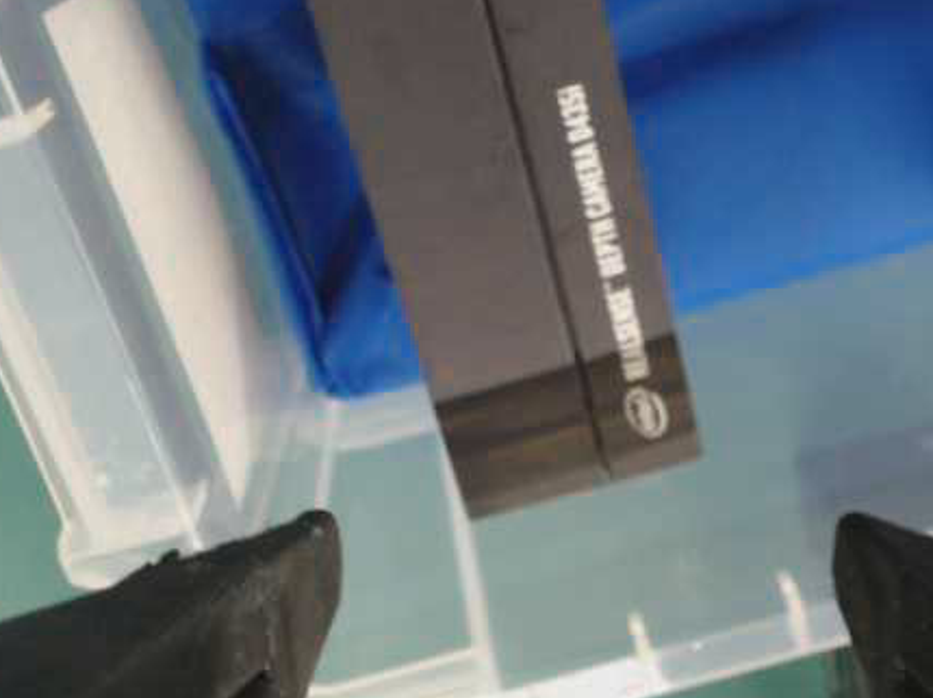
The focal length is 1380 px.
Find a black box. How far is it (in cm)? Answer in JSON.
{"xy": [458, 72], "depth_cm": 25.5}
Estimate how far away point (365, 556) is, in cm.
31.5
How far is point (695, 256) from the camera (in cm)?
37.5
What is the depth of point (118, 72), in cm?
25.6
